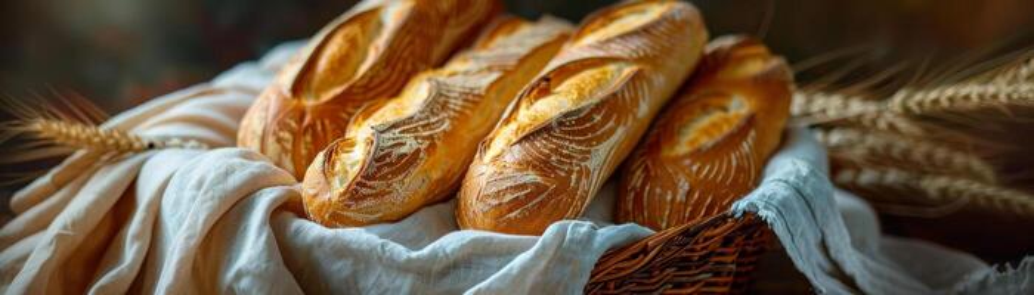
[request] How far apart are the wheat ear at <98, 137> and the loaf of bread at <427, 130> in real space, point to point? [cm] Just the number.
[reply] 25.7
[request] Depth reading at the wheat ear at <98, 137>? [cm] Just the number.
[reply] 112.9
